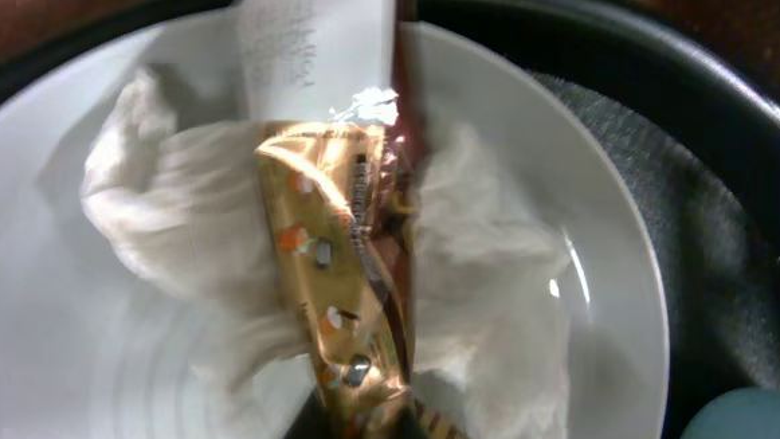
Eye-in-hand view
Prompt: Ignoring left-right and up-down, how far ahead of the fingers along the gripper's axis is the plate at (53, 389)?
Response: Something like 0.6 cm.

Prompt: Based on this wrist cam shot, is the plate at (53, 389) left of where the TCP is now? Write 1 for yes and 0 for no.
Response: 1

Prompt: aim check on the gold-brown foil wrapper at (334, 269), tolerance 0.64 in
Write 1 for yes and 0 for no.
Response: 0

